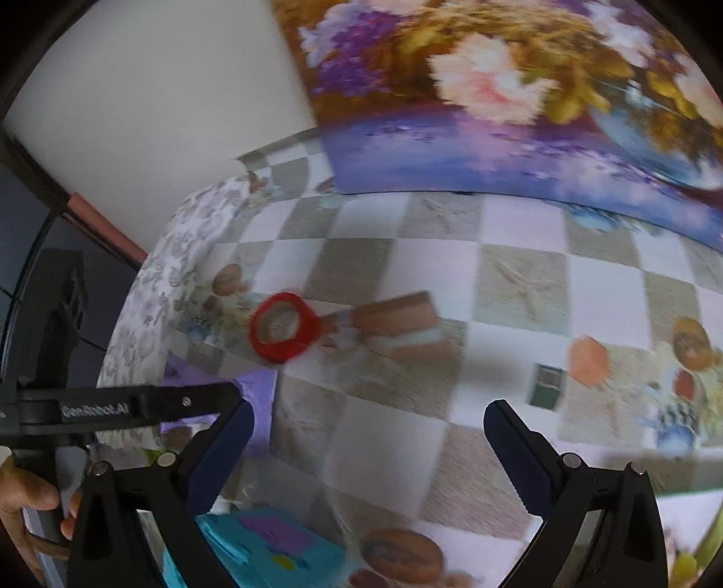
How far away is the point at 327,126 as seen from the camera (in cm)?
20.2

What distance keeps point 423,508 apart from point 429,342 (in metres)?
0.102

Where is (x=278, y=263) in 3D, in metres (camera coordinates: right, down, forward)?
(-0.085, -0.053, 0.255)

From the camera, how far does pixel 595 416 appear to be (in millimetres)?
111

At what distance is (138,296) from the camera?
0.392 m

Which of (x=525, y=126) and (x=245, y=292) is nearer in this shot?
(x=525, y=126)

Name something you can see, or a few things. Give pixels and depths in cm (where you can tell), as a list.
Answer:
- purple packet (258, 394): 17.0 cm
- red ring (283, 333)
- teal pack (271, 547): 10.0 cm
- flower painting (520, 91)
- small dark green block (547, 385): 13.1 cm

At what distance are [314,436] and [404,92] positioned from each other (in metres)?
0.256

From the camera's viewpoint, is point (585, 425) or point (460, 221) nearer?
point (585, 425)

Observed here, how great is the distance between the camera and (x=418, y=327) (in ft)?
0.580

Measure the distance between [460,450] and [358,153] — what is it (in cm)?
24.1

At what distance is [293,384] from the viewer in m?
0.195

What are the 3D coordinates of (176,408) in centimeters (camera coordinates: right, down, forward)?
(-10.0, 4.7, 11.5)

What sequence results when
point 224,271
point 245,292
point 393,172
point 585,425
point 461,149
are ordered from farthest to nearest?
point 224,271 → point 245,292 → point 393,172 → point 461,149 → point 585,425

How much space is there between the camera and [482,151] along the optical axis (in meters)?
0.171

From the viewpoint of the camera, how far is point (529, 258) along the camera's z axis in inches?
6.48

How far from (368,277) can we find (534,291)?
4.73 inches

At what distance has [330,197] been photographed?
27.0 centimetres
